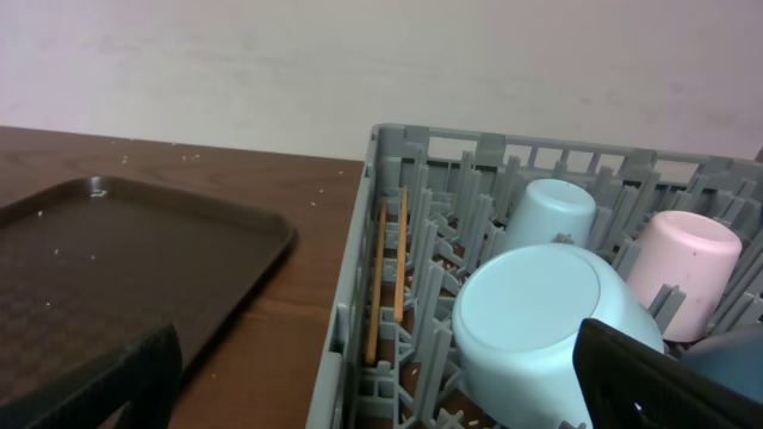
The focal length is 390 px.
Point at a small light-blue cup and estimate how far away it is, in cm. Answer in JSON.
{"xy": [551, 215], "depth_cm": 30.9}
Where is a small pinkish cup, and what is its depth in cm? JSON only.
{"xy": [699, 268], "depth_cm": 27.6}
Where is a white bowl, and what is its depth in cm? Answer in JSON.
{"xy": [549, 328], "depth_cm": 20.4}
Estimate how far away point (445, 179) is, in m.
0.509
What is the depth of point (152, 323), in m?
0.306
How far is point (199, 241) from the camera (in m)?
0.405
